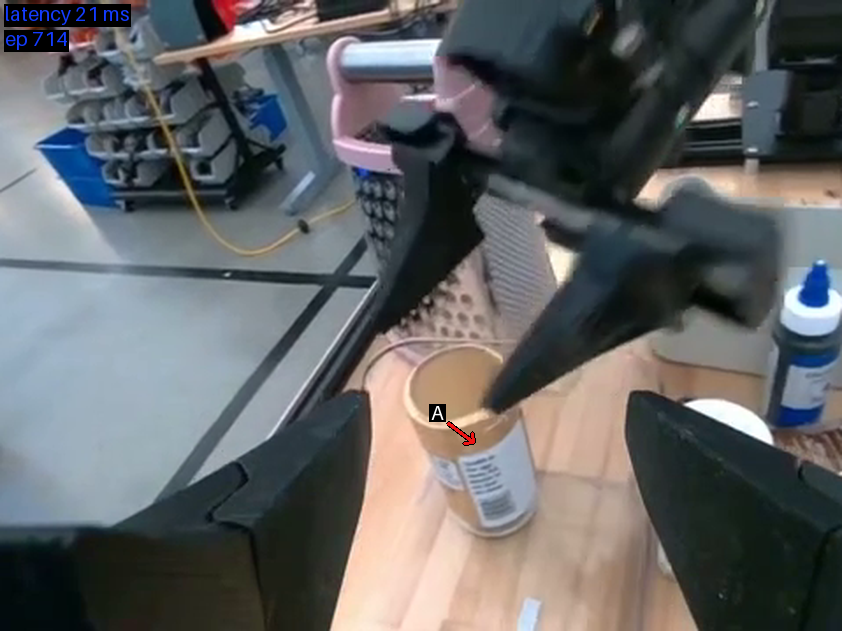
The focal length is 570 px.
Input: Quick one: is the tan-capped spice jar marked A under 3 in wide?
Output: yes
